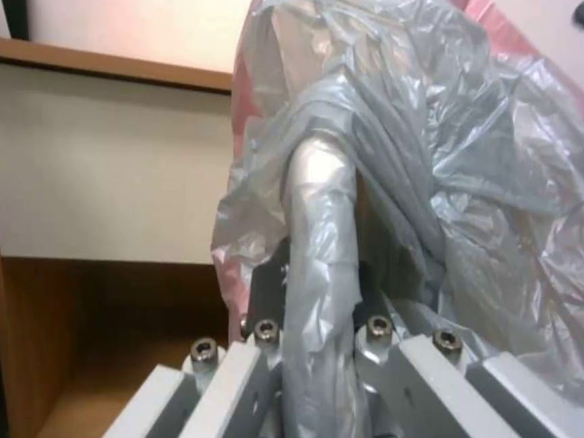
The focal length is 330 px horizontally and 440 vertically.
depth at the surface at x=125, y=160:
34.7 centimetres
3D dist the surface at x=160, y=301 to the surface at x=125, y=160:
38.9 centimetres
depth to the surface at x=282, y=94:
13.8 centimetres
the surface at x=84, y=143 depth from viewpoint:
33.3 centimetres
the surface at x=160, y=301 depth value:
67.8 centimetres
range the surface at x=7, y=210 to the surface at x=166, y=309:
37.6 centimetres
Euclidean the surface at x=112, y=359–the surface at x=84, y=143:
32.9 centimetres
